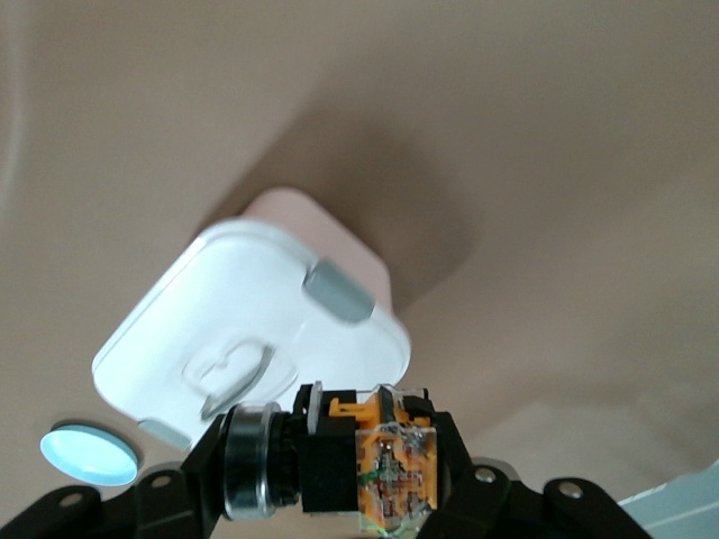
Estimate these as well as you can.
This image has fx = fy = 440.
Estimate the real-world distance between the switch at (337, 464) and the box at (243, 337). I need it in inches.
12.1

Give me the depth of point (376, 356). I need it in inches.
16.3

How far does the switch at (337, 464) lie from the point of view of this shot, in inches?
5.1

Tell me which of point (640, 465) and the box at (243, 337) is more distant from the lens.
point (640, 465)

